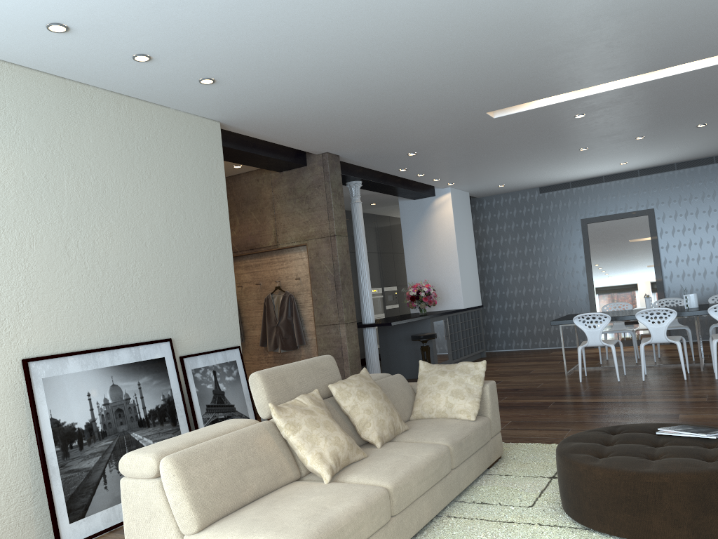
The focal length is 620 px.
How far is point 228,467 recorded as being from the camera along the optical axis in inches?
114

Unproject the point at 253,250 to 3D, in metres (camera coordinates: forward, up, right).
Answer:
(7.69, 0.23, -1.31)

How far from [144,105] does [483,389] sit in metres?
3.36

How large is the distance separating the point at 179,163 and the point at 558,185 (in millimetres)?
8153

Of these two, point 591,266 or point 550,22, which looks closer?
point 550,22

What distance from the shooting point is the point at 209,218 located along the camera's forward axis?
210 inches

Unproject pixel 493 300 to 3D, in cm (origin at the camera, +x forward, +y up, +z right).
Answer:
(1202, -60, 261)

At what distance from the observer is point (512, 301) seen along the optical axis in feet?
38.8

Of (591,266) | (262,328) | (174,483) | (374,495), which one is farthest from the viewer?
(591,266)

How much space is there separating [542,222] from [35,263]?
941 centimetres

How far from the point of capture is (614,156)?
9.31 m

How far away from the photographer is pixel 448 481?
363 cm

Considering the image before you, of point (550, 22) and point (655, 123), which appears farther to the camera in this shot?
point (655, 123)

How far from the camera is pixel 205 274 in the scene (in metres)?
5.21

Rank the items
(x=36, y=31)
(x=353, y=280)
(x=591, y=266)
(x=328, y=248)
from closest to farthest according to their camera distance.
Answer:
(x=36, y=31) → (x=328, y=248) → (x=591, y=266) → (x=353, y=280)

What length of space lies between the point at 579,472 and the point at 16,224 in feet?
11.6

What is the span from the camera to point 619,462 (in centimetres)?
305

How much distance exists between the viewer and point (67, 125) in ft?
13.9

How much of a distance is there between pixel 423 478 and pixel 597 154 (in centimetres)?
705

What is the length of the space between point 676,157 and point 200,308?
8278 millimetres

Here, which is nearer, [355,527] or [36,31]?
[355,527]

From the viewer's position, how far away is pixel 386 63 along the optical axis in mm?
4605

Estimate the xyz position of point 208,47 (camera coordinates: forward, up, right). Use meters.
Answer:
(4.01, 1.43, -0.97)
